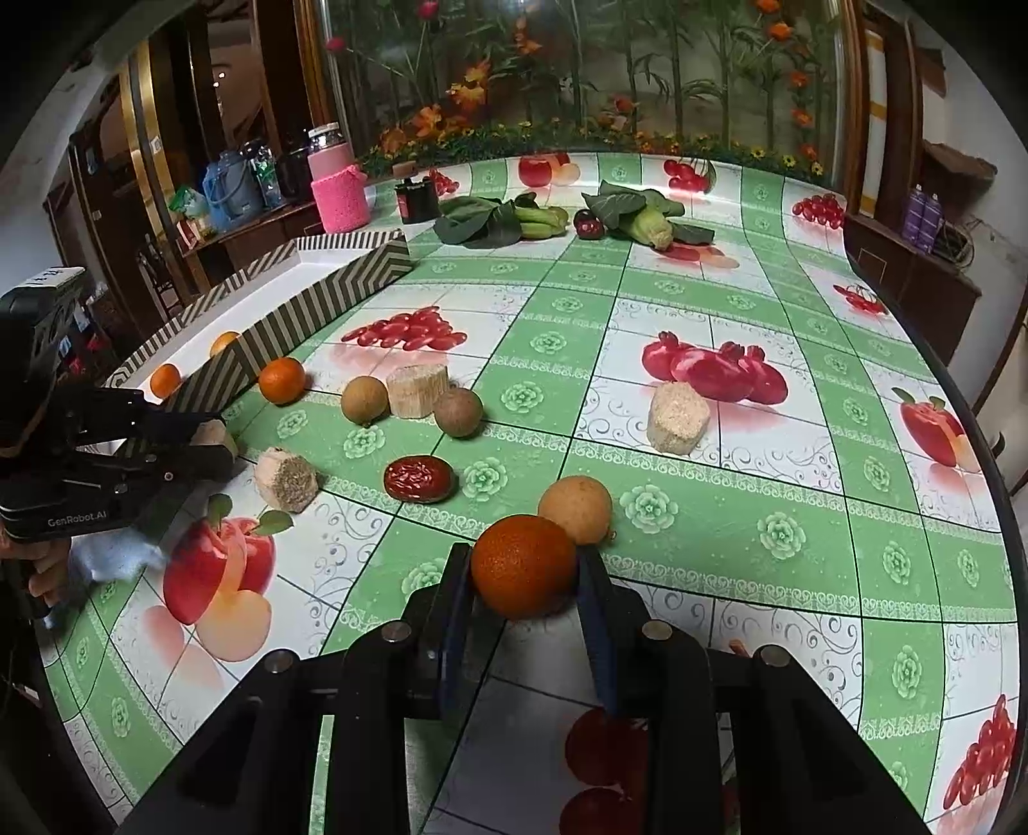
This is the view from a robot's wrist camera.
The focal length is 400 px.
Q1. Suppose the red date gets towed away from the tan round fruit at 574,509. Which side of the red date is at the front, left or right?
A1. left

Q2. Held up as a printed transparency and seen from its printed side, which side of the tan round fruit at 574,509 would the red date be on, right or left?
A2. left

